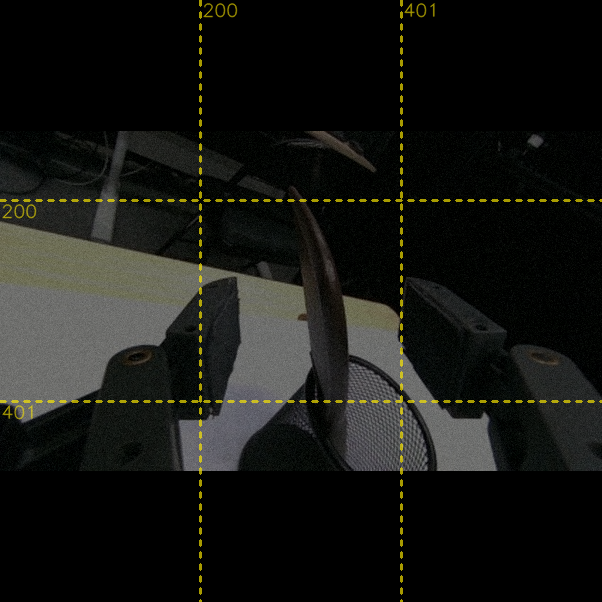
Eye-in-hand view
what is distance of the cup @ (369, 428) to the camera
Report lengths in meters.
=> 0.22 m.
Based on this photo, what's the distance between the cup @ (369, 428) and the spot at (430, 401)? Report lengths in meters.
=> 0.23 m.
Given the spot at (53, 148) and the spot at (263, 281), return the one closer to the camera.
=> The spot at (263, 281).
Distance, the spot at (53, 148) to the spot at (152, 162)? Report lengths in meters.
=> 0.42 m.
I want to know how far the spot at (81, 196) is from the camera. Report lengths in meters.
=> 1.35 m.
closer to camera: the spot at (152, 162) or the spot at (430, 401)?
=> The spot at (430, 401).
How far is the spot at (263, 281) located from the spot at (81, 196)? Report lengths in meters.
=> 1.37 m.
